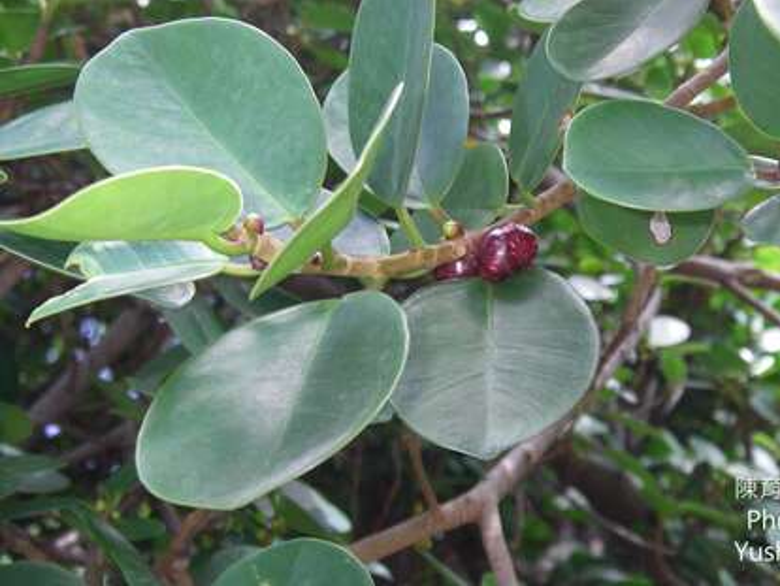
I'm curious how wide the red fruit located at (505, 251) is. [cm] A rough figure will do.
1 cm

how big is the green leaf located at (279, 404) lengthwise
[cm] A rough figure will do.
5 cm

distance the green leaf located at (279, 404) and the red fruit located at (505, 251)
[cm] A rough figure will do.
6 cm

